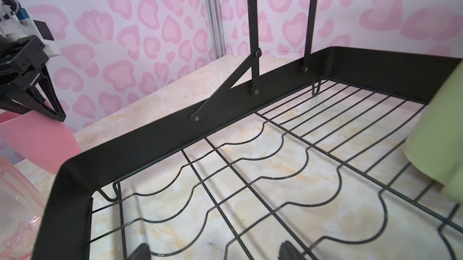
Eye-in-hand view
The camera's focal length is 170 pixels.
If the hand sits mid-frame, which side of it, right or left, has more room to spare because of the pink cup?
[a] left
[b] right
b

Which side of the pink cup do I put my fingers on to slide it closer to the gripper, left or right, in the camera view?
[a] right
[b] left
b

